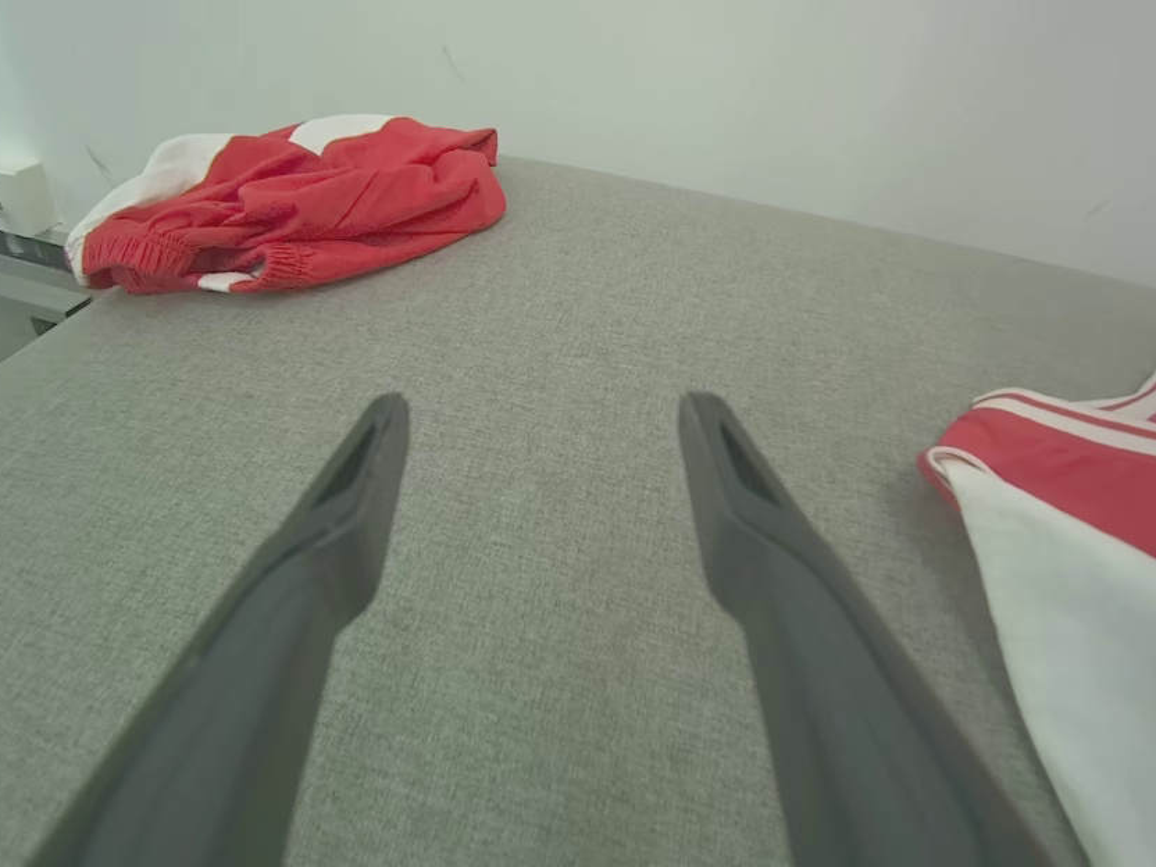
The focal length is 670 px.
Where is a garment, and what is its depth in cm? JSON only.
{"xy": [303, 204], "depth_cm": 29.3}
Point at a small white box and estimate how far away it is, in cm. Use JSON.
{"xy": [7, 181], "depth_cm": 77.2}
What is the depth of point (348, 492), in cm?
8.6
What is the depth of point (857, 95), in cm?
53.9
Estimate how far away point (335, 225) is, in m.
0.305
